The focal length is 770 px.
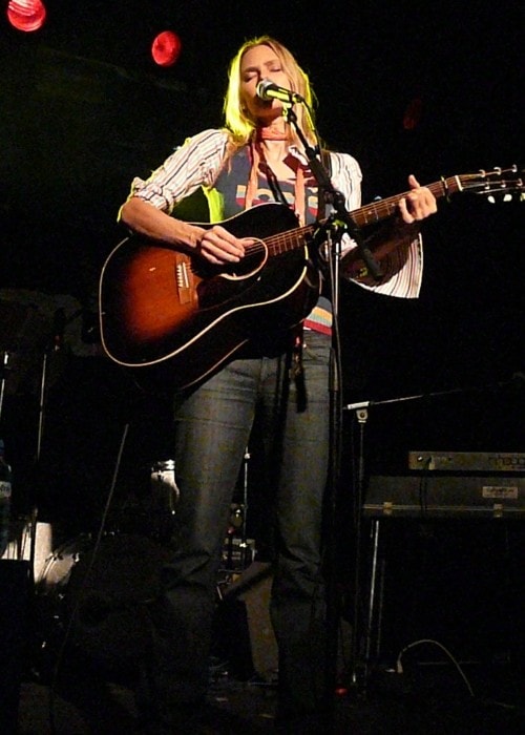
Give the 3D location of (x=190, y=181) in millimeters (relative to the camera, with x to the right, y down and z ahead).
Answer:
(-209, -542, 2232)

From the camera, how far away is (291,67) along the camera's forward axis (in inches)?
93.0

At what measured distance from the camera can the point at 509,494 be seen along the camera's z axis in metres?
3.35

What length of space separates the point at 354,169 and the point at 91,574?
1.99m

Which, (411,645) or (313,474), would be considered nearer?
(313,474)

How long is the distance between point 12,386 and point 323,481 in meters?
2.42

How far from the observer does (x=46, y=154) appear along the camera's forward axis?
4.86m

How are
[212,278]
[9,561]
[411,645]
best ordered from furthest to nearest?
[411,645]
[212,278]
[9,561]

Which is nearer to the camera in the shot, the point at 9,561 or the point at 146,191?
the point at 9,561

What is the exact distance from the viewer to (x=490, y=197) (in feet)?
7.54

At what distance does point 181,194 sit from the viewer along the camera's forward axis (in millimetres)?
2238

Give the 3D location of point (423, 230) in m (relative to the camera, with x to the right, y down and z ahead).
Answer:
(1.01, -0.85, 4.79)

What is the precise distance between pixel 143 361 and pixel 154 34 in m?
2.71

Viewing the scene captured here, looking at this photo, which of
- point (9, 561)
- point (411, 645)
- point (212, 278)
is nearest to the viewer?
point (9, 561)

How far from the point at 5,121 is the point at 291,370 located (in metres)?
3.31

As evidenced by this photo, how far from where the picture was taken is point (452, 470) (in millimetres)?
3416

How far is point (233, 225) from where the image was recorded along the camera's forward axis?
216cm

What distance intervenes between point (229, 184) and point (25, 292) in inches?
137

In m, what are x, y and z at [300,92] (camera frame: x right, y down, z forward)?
(0.12, -0.85, 2.37)

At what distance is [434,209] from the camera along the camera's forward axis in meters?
2.12

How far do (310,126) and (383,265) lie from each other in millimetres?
448

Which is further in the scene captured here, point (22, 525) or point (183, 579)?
point (22, 525)

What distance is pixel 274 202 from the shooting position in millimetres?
2201
